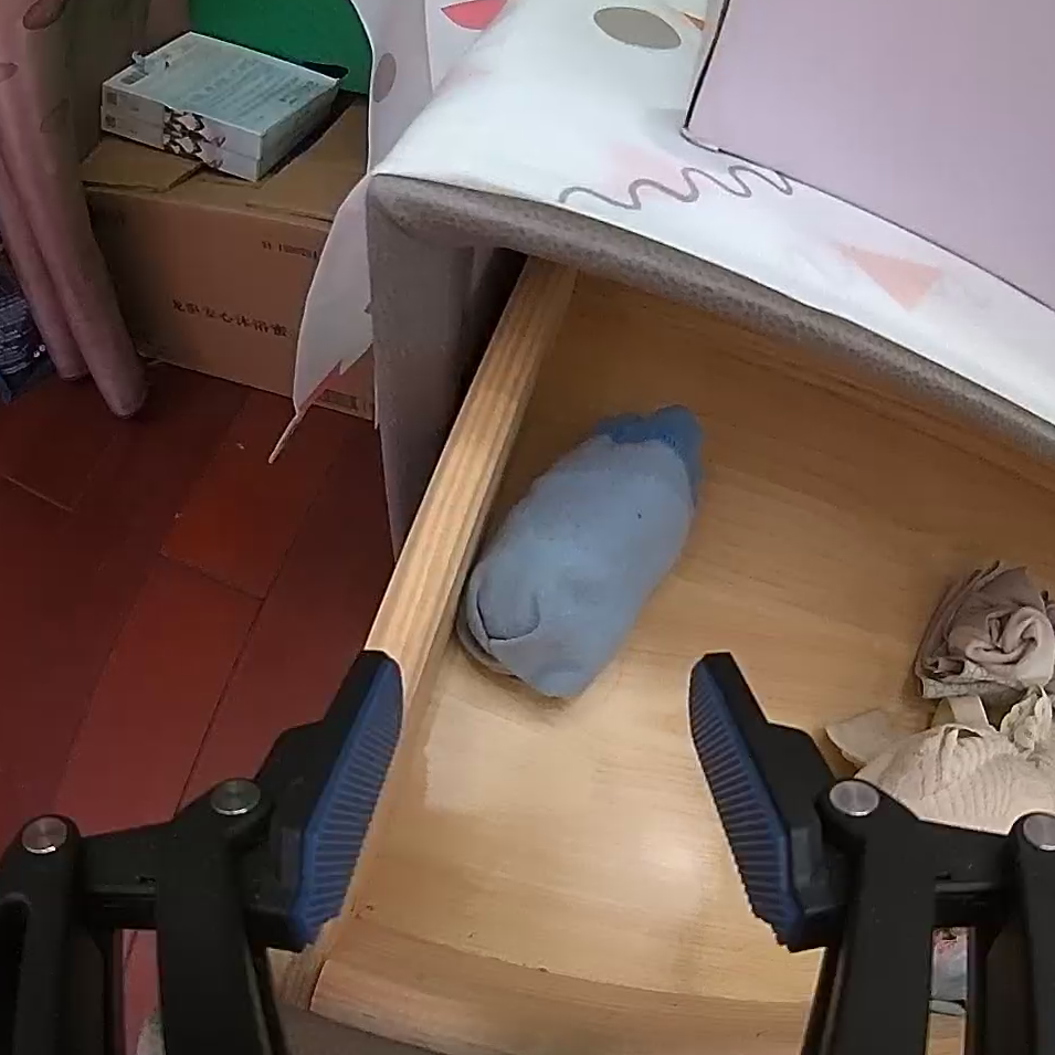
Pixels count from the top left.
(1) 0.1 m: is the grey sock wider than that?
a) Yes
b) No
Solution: b)
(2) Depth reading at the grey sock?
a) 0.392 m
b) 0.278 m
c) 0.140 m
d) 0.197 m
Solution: d)
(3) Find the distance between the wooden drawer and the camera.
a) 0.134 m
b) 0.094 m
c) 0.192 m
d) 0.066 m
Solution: c)
